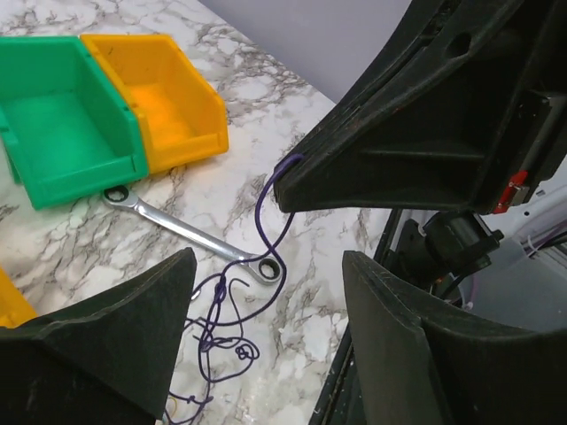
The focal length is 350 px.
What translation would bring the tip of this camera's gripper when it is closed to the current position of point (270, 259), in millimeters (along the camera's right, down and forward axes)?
(-13, 35, 287)

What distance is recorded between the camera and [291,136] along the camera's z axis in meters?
0.60

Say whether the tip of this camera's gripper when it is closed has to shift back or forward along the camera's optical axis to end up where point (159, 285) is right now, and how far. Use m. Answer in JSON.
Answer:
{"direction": "back", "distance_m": 0.046}

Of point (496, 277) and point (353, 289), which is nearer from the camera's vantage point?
point (353, 289)

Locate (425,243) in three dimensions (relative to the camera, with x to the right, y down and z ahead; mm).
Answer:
(201, 39, 498)

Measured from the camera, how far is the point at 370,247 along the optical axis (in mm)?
540

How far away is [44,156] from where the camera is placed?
39.0cm

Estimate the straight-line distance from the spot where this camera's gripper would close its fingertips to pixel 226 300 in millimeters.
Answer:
264

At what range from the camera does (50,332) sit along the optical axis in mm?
60

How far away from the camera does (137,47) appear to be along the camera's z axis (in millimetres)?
458

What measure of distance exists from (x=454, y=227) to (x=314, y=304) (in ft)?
0.66

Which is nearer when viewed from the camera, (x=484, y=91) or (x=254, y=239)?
(x=484, y=91)

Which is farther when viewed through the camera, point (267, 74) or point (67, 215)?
point (267, 74)

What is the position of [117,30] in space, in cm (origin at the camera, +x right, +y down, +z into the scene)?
(-27.7, -30.6, 56.4)

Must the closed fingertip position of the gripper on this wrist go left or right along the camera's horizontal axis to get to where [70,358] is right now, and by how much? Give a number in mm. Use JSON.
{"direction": "left", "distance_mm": 31}

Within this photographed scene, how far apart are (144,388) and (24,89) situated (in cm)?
46.0

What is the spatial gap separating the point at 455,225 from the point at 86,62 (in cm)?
48.4

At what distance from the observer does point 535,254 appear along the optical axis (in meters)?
0.72

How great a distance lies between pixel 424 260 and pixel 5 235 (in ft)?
1.65

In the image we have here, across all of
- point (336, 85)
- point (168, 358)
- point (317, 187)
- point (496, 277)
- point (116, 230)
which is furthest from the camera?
point (336, 85)

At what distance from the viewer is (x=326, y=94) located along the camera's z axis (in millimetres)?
748

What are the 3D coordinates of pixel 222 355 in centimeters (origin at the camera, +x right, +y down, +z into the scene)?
(-6.6, 14.4, 36.0)

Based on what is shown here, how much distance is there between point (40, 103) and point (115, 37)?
124mm

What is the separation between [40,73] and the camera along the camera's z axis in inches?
15.90

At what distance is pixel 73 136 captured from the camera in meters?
0.42

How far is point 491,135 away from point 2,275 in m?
0.32

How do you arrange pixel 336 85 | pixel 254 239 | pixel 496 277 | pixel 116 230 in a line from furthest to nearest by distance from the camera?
pixel 336 85 > pixel 496 277 > pixel 254 239 > pixel 116 230
